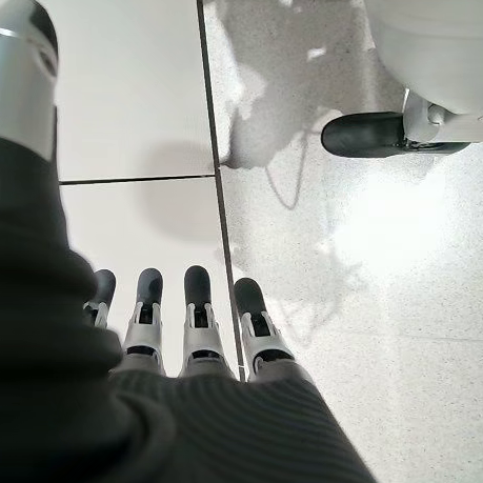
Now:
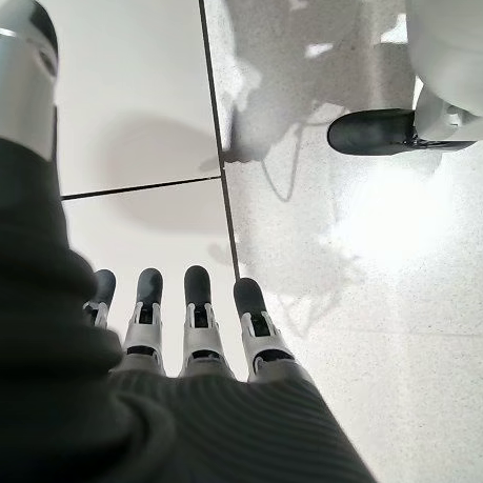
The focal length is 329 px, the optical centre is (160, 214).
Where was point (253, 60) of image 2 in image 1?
[249, 61]
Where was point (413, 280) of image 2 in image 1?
[403, 283]
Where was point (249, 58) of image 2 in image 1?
[246, 59]
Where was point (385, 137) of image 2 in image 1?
[377, 139]
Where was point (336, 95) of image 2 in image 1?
[330, 97]
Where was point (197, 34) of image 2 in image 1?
[194, 33]
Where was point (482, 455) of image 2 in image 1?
[471, 460]
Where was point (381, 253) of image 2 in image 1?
[372, 255]
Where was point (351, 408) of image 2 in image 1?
[341, 411]
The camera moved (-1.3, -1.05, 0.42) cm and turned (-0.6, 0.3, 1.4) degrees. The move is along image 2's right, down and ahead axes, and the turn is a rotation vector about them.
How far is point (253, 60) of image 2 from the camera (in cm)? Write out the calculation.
In image 1: (249, 61)
Lens distortion: small
With the camera's turn undone = (249, 61) rotated by (0.6, -0.3, -1.4) degrees = (244, 55)
Parallax in x = 244 - 253 = -9 px, too small to triangulate
Depth by eye ≈ 57.3 cm
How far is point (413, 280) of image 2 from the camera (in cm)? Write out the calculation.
In image 1: (403, 283)
Lens distortion: too large to triangulate
Depth by eye ≈ 53.4 cm
